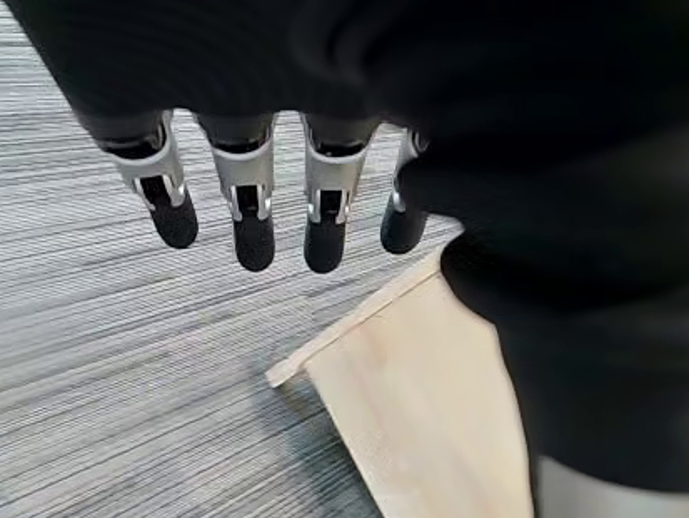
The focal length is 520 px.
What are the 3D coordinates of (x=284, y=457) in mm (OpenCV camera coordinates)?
(-77, 254, 637)

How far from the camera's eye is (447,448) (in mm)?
492

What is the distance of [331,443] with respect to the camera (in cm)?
68.3

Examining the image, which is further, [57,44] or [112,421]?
[112,421]

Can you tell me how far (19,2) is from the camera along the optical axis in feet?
0.222

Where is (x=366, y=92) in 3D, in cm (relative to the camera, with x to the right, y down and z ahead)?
(0.2, -2.0, 6.6)

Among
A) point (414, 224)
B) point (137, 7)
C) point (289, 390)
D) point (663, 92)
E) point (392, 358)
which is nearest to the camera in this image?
point (663, 92)

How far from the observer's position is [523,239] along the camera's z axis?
57 millimetres

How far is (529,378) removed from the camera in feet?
0.202

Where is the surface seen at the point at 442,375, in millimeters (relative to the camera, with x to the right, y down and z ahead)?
(89, 107, 475)

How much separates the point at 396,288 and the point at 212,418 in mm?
294

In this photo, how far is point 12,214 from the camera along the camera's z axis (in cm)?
59.4

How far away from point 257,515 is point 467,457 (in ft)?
0.895

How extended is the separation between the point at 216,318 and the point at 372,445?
0.264 meters

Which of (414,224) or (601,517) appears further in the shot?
(414,224)

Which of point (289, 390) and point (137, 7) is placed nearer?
point (137, 7)

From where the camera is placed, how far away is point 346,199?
16.0 centimetres

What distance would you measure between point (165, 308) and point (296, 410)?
218mm

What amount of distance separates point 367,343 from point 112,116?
1.528 feet

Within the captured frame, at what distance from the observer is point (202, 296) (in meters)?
0.679

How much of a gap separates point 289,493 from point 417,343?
28.6 centimetres

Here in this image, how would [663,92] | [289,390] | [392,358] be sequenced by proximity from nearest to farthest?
[663,92] → [392,358] → [289,390]

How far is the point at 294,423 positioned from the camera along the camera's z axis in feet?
2.186
